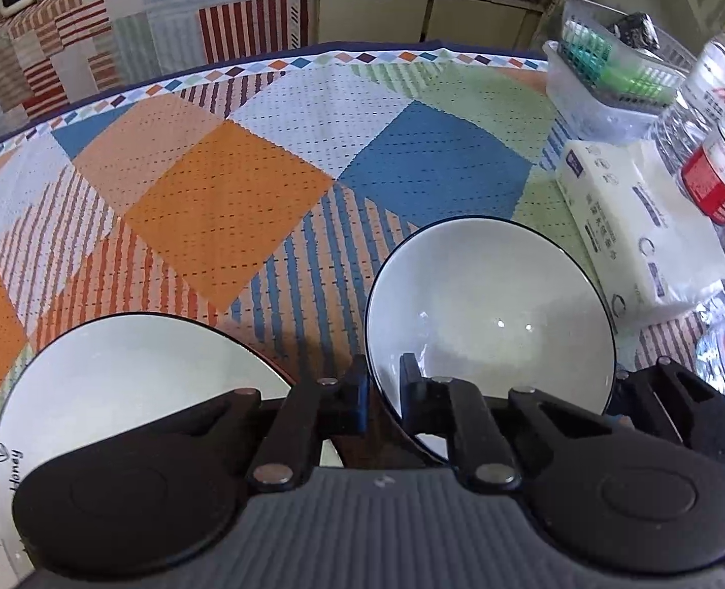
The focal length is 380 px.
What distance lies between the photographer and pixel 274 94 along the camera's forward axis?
30.3 cm

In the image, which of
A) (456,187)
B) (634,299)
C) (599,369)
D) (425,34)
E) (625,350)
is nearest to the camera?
(599,369)

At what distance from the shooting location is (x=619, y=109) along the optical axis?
0.25 meters

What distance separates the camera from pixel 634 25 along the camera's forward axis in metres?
0.24

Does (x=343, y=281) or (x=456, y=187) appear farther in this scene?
(x=456, y=187)

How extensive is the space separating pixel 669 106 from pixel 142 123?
491mm

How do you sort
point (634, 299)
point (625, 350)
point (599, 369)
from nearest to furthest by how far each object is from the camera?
point (599, 369)
point (634, 299)
point (625, 350)

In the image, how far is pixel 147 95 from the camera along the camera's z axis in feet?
1.01

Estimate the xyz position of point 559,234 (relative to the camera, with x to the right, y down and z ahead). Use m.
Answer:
(0.145, -0.043, 0.251)

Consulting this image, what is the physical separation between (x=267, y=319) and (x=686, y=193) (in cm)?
31.7

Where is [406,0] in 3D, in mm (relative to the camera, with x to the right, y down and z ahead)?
(116, -839, 839)

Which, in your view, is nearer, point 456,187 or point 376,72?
point 456,187

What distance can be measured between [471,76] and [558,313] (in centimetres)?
28.3

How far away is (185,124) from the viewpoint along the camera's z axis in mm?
286

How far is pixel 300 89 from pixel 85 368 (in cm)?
28.7

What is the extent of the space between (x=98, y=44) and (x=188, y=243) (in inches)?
41.98

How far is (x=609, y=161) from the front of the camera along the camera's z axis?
0.22 m

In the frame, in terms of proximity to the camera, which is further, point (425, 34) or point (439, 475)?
point (425, 34)

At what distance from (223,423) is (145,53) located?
3.930 ft

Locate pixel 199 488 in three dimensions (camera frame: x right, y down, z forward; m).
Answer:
(-0.029, 0.034, 0.056)

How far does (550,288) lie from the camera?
172 millimetres

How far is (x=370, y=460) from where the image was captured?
18.5cm

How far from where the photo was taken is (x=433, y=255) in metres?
0.17
